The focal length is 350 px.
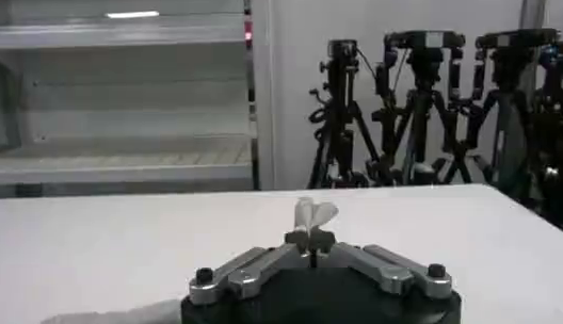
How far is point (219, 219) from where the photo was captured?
0.526 metres

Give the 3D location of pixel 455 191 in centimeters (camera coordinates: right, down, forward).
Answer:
(29.6, 5.0, 58.2)

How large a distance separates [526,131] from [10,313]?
1.256m

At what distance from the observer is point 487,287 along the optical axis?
1.116 feet

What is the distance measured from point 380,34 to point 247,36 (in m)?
0.821

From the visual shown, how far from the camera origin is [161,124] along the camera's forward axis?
4.426 ft

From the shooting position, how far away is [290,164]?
1.507 meters

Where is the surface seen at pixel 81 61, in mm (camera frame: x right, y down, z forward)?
(-716, -361, 1301)

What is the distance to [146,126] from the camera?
53.30 inches

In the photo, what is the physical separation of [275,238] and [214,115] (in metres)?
0.942

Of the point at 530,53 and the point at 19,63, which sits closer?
the point at 530,53

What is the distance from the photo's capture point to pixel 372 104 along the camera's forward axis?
4.691ft

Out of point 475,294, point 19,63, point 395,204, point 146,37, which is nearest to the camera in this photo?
point 475,294

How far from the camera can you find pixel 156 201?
0.598 m

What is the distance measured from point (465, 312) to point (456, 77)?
40.49 inches

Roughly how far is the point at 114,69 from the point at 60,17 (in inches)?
10.19

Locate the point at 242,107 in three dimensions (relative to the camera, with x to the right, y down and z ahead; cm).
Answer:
(-14.2, -20.3, 132.0)

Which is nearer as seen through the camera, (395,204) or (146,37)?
(395,204)

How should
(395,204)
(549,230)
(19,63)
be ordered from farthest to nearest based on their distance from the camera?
(19,63), (395,204), (549,230)

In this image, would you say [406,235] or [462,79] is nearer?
[406,235]

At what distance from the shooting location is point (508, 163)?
1.079 m

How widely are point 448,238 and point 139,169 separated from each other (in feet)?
2.716

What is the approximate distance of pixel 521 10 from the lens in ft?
4.613
